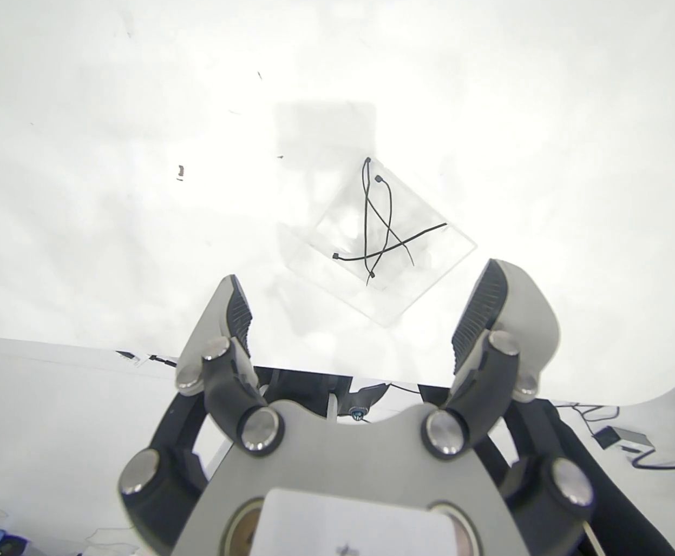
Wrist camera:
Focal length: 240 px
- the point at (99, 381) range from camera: 62.2 inches
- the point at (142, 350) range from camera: 11.8 inches
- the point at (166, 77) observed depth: 6.1 inches
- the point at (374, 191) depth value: 7.0 inches
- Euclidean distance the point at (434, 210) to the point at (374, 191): 2.0 inches
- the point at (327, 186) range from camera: 7.1 inches
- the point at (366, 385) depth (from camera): 32.1 inches
